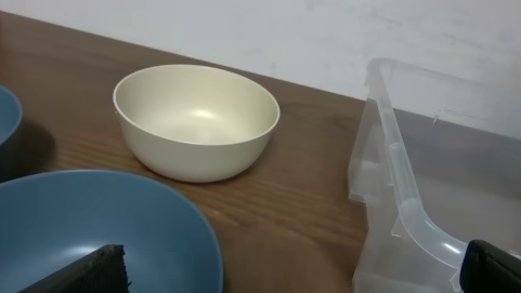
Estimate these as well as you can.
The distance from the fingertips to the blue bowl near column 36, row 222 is 22.7 centimeters.
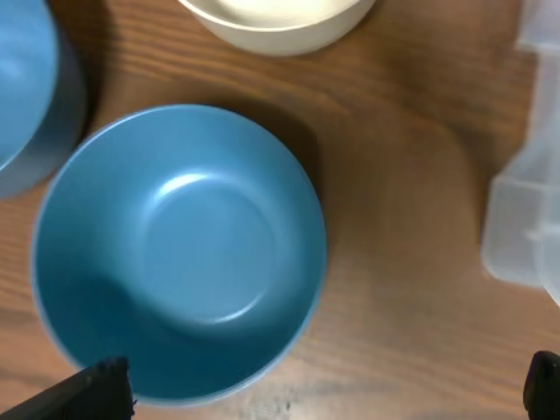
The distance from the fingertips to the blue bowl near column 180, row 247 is 22.1 centimeters.
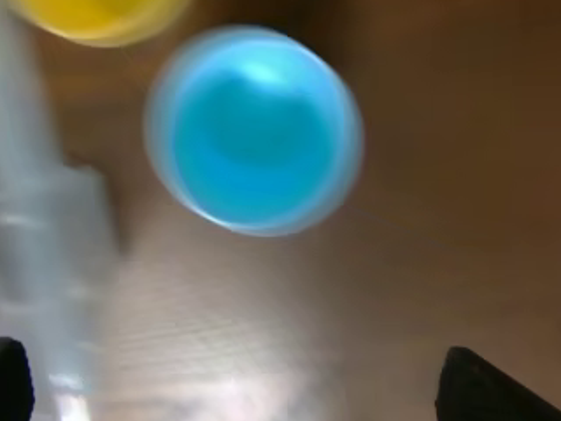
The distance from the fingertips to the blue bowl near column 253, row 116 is 21.1 centimeters.
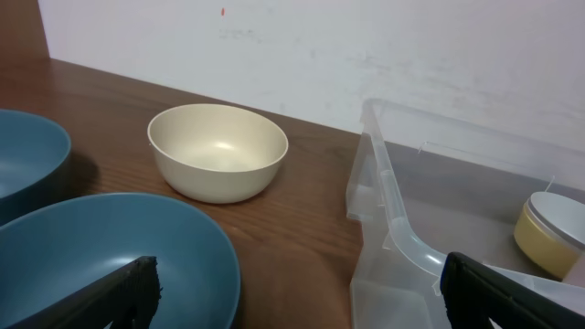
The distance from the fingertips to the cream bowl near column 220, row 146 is 37.4 centimeters.
